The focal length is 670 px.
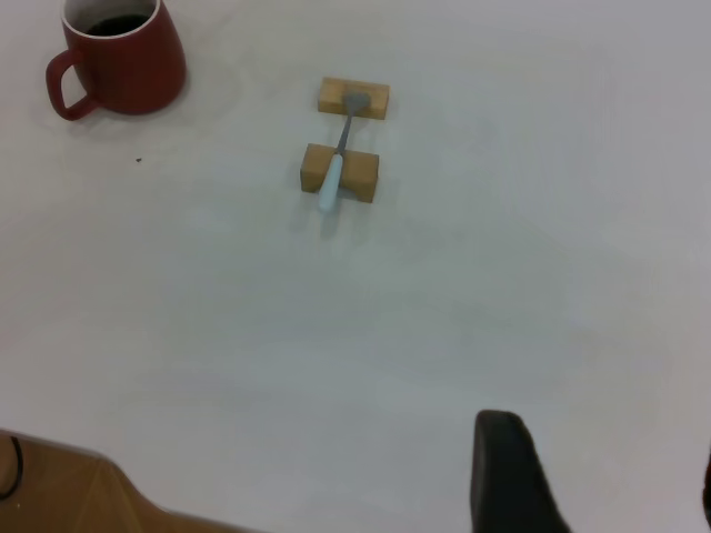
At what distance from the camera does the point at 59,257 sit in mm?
526

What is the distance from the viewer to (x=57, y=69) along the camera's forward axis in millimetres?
550

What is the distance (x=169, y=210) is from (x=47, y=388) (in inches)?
6.47

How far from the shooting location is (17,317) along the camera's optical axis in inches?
19.72

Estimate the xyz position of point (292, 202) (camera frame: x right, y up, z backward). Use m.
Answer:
(-0.047, 0.058, -0.558)

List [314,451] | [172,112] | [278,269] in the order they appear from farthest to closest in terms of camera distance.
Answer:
[172,112], [278,269], [314,451]

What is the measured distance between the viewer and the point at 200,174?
0.569 meters

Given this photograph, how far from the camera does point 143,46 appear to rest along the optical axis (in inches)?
21.55

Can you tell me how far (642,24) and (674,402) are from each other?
0.392 metres

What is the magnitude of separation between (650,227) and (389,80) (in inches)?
10.32

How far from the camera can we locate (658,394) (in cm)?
48.9

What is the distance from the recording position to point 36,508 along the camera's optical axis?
4.289ft

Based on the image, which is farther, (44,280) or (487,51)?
(487,51)

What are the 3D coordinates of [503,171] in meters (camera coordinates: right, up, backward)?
(0.132, 0.087, -0.581)

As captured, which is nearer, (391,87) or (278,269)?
(278,269)

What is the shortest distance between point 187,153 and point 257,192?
0.073 meters

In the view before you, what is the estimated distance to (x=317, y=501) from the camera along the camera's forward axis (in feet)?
1.460

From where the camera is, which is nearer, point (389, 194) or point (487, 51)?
point (389, 194)

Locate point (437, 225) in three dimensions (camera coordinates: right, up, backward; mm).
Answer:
(72, 38, -552)

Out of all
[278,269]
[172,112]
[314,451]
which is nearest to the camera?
[314,451]

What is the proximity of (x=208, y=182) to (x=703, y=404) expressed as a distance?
41.5 cm

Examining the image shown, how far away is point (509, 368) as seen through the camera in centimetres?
49.5

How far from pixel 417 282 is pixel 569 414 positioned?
0.145 meters
